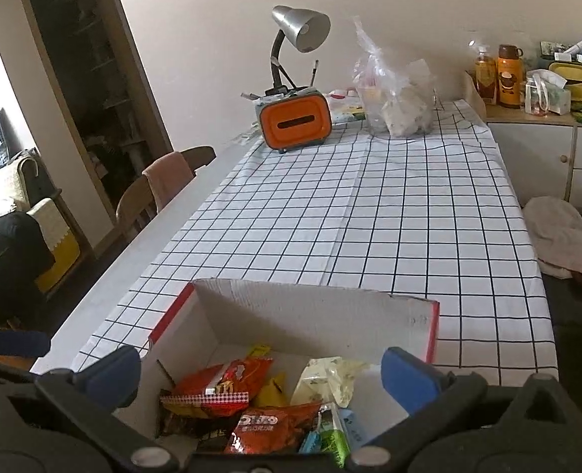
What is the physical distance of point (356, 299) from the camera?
14.19 inches

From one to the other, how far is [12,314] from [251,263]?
5.453 ft

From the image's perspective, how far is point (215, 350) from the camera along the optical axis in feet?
1.54

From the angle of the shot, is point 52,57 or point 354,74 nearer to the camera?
point 354,74

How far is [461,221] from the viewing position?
590 mm

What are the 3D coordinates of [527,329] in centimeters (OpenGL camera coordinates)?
(29.3, -10.6, -38.1)

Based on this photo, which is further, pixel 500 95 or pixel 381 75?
pixel 500 95

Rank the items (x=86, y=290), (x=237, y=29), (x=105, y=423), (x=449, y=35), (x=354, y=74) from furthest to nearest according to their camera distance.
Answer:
(x=86, y=290) > (x=237, y=29) > (x=449, y=35) > (x=354, y=74) > (x=105, y=423)

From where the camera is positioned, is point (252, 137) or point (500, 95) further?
point (252, 137)

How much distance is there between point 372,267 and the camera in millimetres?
547

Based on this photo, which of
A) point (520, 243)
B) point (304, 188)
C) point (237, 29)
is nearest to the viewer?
point (520, 243)

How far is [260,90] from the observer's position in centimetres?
136.5

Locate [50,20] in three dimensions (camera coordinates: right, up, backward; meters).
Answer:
(-2.017, 1.934, -2.323)

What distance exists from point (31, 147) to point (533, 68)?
2.59m

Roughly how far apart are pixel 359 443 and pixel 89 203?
2499 mm

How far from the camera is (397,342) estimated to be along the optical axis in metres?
0.37

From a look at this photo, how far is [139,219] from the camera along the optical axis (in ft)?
3.41

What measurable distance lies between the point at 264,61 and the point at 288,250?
955 millimetres

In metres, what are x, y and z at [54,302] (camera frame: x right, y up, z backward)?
(-1.335, -0.354, -1.778)

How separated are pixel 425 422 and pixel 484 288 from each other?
0.46 m

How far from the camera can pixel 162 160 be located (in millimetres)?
1108

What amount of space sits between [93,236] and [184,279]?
2025 mm

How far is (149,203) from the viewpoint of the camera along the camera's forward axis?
1.09 meters
